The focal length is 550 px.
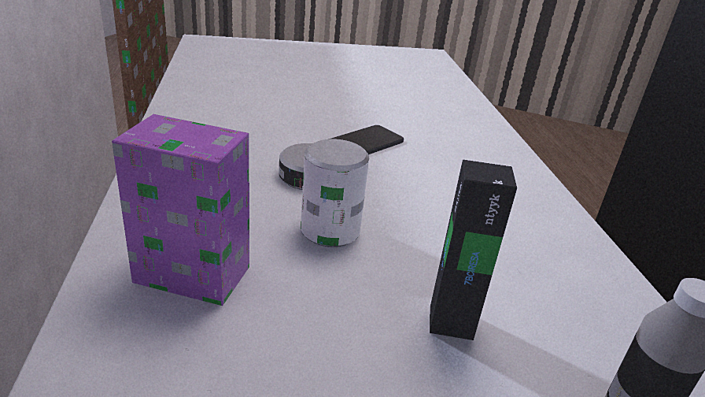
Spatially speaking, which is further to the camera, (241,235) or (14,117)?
(14,117)

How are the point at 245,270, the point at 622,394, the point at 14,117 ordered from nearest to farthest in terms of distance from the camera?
the point at 622,394, the point at 245,270, the point at 14,117

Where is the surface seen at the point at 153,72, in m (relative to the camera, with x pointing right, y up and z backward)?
(-0.730, 0.461, -2.032)

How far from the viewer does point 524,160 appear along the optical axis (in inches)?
35.99

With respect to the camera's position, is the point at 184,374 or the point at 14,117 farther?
the point at 14,117

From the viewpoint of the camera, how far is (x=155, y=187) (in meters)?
0.502

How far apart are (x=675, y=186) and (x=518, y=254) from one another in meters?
0.972

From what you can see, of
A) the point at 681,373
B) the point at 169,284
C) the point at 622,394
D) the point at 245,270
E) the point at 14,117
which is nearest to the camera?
the point at 681,373

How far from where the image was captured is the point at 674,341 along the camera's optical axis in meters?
0.414

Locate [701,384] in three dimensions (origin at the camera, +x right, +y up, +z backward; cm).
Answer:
(33.2, -17.7, -52.6)

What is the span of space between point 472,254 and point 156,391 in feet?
0.967

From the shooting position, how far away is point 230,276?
0.560 metres

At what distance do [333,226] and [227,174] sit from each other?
0.176 meters

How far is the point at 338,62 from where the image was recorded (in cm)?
126.5

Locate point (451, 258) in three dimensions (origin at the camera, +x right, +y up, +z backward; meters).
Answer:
(0.090, -0.055, -0.501)

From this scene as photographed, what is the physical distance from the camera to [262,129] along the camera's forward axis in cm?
92.0

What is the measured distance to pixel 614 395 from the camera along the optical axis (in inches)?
18.44

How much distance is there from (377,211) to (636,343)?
0.365 m

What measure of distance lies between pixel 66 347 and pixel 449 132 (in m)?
0.696

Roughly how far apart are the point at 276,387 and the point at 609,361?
0.323 m

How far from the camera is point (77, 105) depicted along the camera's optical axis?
45.22 inches

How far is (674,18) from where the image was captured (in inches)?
53.45
